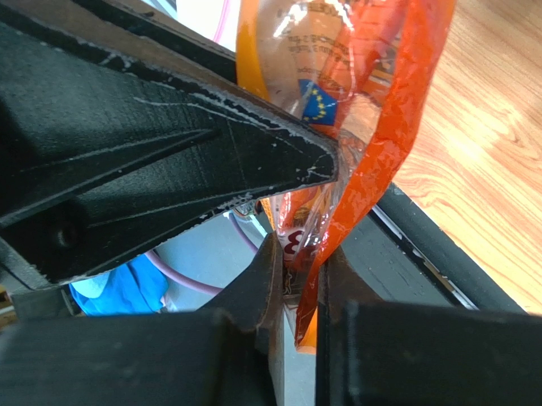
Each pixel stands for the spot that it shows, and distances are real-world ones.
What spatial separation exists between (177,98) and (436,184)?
22.2 cm

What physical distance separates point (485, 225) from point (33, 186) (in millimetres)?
250

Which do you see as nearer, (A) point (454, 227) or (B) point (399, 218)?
(A) point (454, 227)

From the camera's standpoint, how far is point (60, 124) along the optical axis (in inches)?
3.24

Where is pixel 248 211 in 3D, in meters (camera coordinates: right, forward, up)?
(-0.026, 0.429, -0.010)

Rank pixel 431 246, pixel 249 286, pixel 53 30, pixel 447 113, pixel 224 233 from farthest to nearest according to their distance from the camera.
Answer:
pixel 224 233 → pixel 431 246 → pixel 447 113 → pixel 249 286 → pixel 53 30

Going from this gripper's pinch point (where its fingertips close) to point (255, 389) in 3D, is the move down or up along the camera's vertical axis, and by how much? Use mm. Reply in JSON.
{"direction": "down", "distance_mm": 18}

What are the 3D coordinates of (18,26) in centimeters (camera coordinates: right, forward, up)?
(-4.4, 6.7, 3.1)

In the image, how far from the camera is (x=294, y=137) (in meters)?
0.094

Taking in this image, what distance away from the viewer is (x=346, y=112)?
0.302 feet

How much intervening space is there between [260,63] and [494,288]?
24.7cm

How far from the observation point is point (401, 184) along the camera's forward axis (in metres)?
0.276

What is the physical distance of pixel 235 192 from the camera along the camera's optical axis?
0.103m

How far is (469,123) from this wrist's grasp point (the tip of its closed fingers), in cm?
15.8

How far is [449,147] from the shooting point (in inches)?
9.48

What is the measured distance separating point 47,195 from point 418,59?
0.088 m

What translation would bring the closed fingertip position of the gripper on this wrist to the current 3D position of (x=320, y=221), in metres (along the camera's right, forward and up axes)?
(0.004, -0.039, 0.011)

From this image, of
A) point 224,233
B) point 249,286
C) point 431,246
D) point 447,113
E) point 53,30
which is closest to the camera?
point 53,30

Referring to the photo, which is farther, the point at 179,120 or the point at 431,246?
the point at 431,246

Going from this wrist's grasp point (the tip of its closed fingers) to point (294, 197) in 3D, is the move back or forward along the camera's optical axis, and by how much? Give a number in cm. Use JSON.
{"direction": "back", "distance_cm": 3.7}

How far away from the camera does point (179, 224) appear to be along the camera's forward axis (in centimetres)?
10.0

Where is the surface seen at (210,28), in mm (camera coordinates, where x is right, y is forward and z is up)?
(-50, 308, 147)

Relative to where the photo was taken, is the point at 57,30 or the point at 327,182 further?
the point at 327,182

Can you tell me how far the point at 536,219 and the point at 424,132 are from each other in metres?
0.090

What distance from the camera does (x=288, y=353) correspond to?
0.448m

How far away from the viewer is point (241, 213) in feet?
1.432

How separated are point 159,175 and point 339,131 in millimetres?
48
